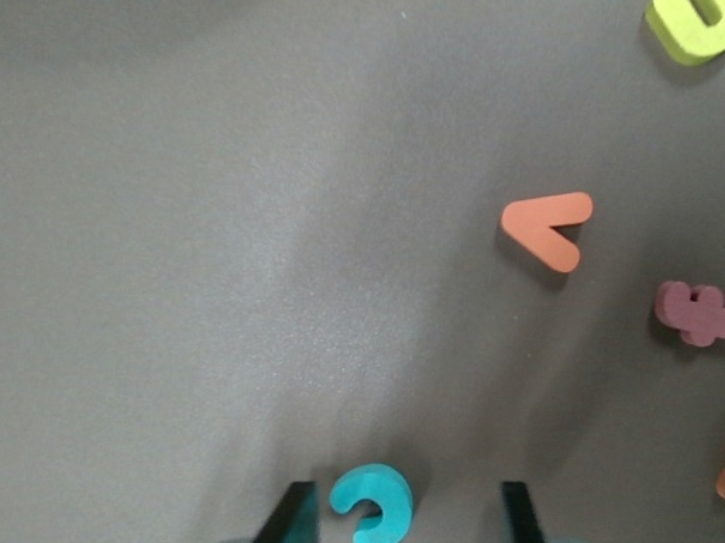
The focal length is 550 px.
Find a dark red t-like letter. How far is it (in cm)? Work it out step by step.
Position in the image: (711, 313)
Opposite edges: (709, 346), (718, 289)
Size in the image = √((718 − 709)² + (346 − 289)²) = 58 px
Actual size ≈ 1.7 cm
Depth = focal length × actual size / size in the image = 550 × 1.7 / 58 = 16.1 cm
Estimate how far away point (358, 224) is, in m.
0.162
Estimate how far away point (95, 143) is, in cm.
16.0
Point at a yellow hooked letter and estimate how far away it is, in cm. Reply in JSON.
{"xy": [700, 9], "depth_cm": 15.7}
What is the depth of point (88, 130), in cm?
16.0
